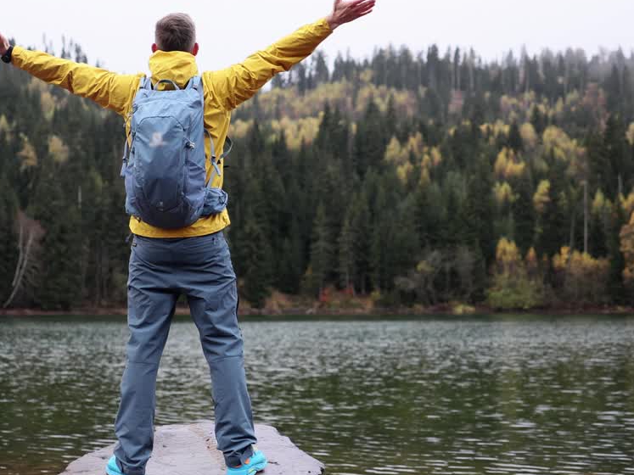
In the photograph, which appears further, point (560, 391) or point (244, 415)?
point (560, 391)

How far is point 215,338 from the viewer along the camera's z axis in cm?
656

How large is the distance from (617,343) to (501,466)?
3862 centimetres

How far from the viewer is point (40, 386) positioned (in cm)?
2795

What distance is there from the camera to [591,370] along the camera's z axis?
35.1m

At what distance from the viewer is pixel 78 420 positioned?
68.0 feet

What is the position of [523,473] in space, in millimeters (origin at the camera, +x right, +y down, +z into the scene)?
(3524, 4069, 15248)

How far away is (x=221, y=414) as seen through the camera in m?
6.58

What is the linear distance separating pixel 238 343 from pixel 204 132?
5.42 feet

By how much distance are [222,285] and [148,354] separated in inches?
31.6

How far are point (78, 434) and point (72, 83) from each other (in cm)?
1372

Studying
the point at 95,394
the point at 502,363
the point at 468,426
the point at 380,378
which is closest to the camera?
the point at 468,426

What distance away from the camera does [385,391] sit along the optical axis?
92.4 feet

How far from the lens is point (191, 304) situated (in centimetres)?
652

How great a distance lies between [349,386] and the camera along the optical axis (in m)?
29.6

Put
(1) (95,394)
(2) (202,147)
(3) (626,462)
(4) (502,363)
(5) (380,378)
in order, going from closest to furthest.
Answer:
(2) (202,147), (3) (626,462), (1) (95,394), (5) (380,378), (4) (502,363)

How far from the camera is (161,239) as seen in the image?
20.5 ft

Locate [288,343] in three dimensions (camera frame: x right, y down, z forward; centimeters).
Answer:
(-174, 647, 5211)

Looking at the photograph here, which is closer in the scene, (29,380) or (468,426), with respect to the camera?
(468,426)

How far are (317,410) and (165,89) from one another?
18199 mm

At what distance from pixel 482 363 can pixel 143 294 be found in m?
33.7

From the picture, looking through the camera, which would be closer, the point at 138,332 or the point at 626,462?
the point at 138,332

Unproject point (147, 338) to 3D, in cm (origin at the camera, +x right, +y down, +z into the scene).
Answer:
(-131, 78, 650)
